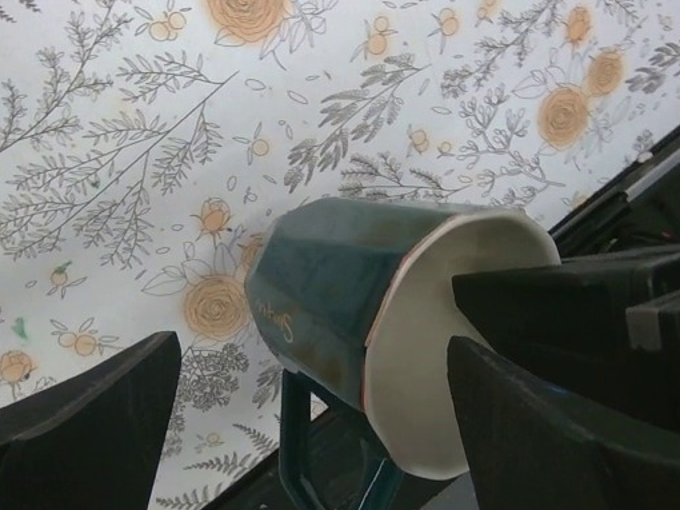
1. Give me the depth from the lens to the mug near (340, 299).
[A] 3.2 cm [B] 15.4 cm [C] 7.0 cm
[B]
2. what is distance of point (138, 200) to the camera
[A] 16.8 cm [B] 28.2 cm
[B]
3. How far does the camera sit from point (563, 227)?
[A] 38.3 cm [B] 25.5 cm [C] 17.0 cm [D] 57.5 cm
[A]
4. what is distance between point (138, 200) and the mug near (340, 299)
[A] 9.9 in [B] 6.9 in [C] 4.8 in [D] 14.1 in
[B]
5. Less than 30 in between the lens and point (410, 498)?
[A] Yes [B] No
[A]
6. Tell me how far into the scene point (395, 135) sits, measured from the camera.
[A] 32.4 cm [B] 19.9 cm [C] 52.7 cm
[A]
